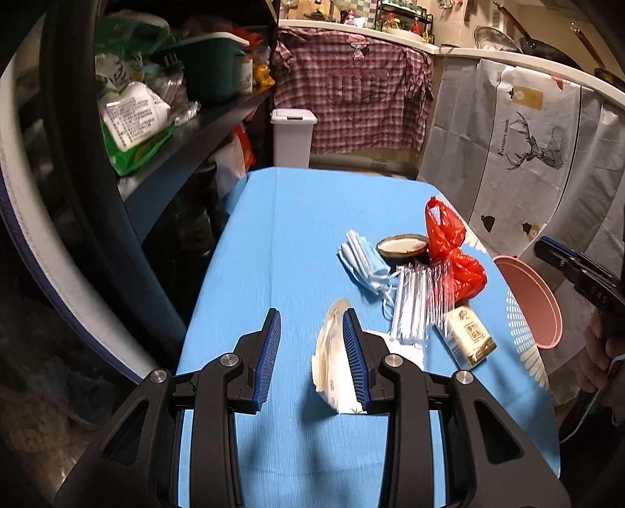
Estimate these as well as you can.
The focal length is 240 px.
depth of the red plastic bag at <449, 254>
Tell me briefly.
Depth: 26.6 cm.

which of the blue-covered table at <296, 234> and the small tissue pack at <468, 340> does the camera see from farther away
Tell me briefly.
The blue-covered table.

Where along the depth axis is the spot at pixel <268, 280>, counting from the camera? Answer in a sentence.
I'd estimate 29.0 cm.

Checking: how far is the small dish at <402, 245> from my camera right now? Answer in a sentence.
Its depth is about 33.2 cm.

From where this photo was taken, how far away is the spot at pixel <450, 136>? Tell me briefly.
Estimated at 85.2 cm.

